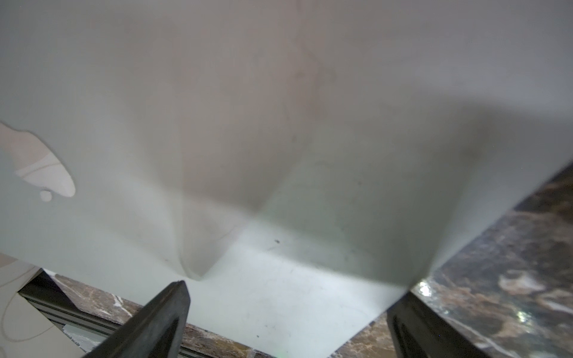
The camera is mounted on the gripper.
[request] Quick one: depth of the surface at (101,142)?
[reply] 2.7 in.
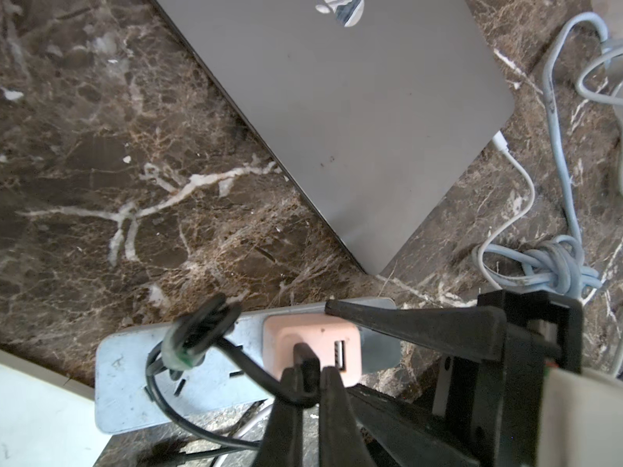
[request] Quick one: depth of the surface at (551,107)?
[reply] 10.8 in.
